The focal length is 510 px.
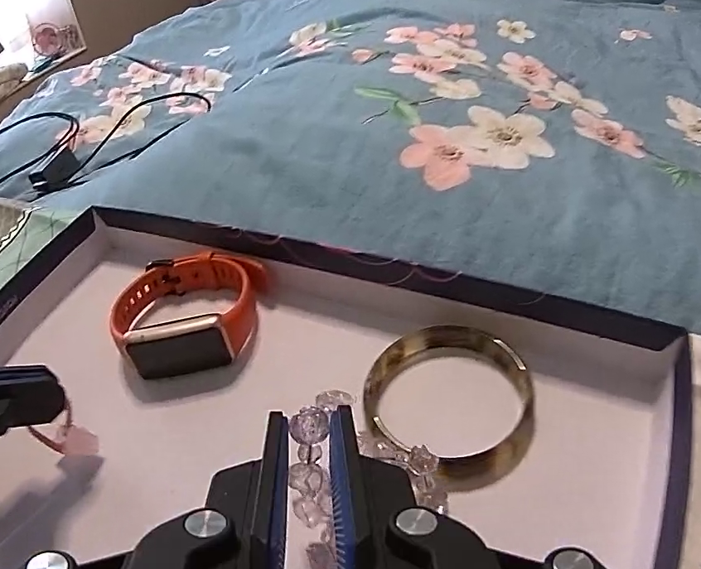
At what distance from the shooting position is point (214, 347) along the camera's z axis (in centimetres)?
19.8

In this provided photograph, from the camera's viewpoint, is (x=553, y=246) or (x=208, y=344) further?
(x=553, y=246)

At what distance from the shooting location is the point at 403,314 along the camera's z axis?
0.678 ft

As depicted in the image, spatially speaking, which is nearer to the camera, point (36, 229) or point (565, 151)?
point (36, 229)

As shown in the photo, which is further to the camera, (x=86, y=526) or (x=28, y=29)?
(x=28, y=29)

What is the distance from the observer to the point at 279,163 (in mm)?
446

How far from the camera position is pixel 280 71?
580mm

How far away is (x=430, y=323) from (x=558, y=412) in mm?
62

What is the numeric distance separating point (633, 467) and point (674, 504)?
1.38 inches

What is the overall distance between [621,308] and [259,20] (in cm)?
97.5

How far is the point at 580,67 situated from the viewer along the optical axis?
2.057ft

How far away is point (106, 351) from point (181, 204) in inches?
9.71

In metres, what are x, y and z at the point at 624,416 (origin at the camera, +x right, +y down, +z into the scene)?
(0.104, 0.048, 0.168)

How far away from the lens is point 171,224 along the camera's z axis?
0.246 metres

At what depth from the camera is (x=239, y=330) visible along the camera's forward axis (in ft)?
0.672

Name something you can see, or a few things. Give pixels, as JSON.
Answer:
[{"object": "clear bead bracelet", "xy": [311, 474]}]

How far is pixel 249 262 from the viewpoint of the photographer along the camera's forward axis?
0.227 meters

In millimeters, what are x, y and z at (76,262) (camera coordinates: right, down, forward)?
(-156, -14, 261)
